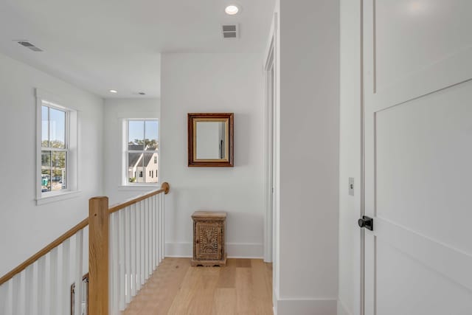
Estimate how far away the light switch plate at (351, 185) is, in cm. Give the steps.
Edge pixels: (351, 177), (351, 195)
Physical span ≈ 11.3 cm
Span in pixels = 195 − 177 = 18 px
Focal length ≈ 260 px
Distance = focal length × physical span / span in pixels = 260 × 11.3 / 18 = 163.2 cm
